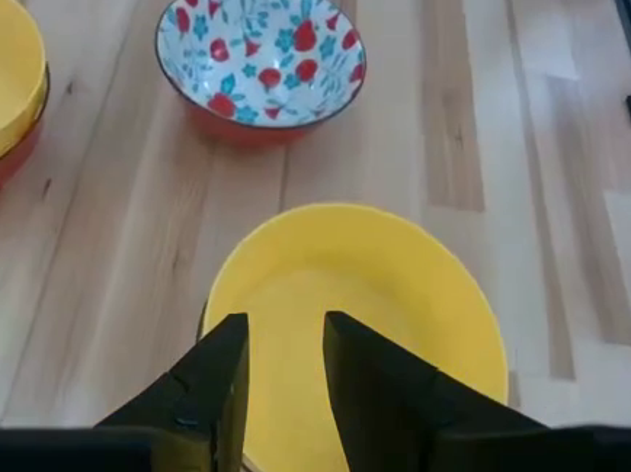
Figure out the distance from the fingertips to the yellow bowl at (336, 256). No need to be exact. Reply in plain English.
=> That's about 5 inches.
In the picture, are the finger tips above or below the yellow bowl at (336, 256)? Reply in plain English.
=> The finger tips appear below the yellow bowl at (336, 256) in the picture.
